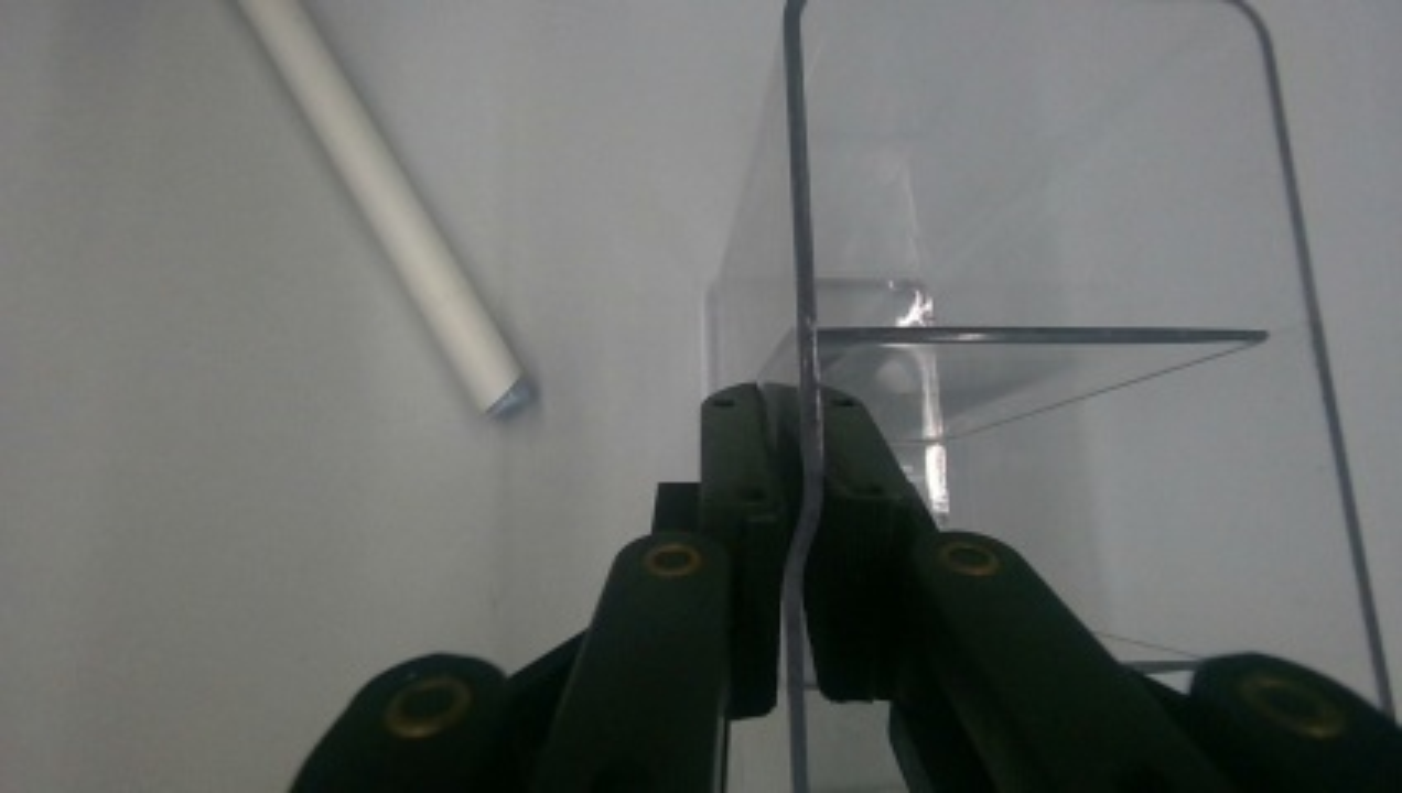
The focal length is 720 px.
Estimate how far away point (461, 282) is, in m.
0.17
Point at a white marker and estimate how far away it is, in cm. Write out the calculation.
Position in the image: (434, 282)
Opposite edges: (364, 212), (409, 185)
Size in the image = √((409 - 364)² + (212 - 185)²) = 52 px
Actual size ≈ 1.2 cm
Distance = focal length · actual size / size in the image = 720 · 1.2 / 52 = 16.6 cm
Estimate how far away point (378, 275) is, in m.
0.17
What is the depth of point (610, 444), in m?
0.17
